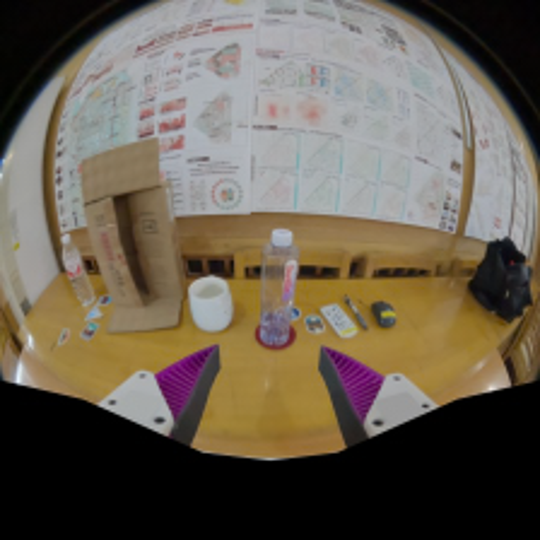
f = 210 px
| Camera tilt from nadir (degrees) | 59 degrees |
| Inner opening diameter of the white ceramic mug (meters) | 0.077m |
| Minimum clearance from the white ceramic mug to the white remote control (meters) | 0.214m |
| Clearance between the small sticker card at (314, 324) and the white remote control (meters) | 0.013m |
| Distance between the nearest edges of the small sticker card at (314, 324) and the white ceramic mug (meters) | 0.165m |
